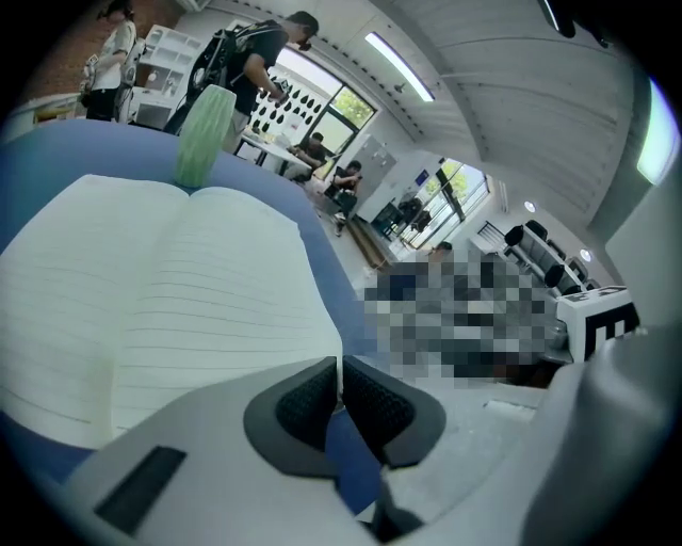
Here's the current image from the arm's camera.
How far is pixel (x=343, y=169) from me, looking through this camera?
10.3 feet
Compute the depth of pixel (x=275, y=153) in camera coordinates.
3.4 feet
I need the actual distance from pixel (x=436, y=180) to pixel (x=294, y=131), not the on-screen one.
14.4 feet
